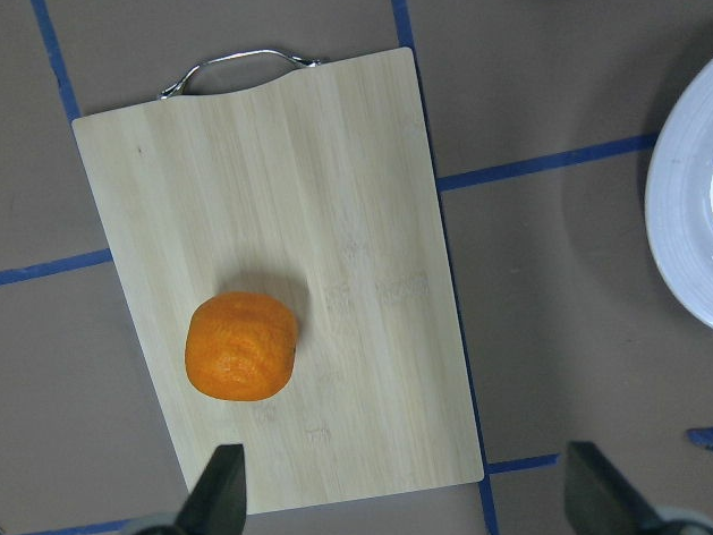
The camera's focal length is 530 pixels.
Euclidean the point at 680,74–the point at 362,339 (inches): 11
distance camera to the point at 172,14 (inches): 14
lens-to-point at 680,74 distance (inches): 14
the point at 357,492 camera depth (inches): 17
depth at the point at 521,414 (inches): 16
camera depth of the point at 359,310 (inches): 15
